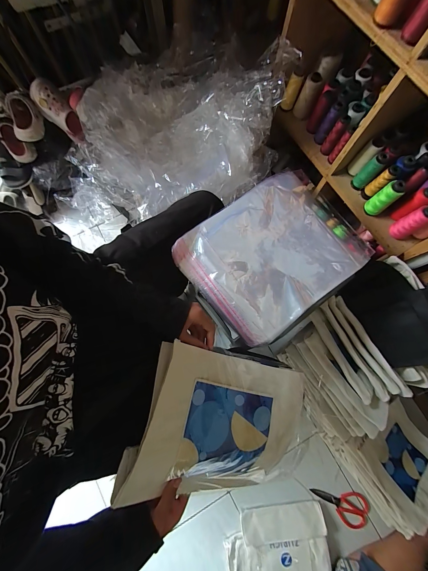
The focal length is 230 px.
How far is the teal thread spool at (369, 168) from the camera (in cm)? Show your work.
Opposite edges: (352, 188), (387, 154)
Real size ≈ 14.0 cm
Apparent size = √((387 - 352)² + (188 - 154)²) = 49 px
Depth = focal length · real size / apparent size = 230 · 14.0 / 49 = 65.7 cm
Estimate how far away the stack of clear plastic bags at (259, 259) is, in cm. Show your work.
Opposite edges: (210, 305), (329, 205)
Real size ≈ 34.4 cm
Apparent size = √((329 - 210)² + (305 - 205)²) = 155 px
Depth = focal length · real size / apparent size = 230 · 34.4 / 155 = 51.0 cm
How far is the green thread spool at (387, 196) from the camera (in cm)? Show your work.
Opposite edges: (365, 213), (404, 182)
Real size ≈ 14.0 cm
Apparent size = √((404 - 365)² + (213 - 182)²) = 50 px
Depth = focal length · real size / apparent size = 230 · 14.0 / 50 = 64.4 cm
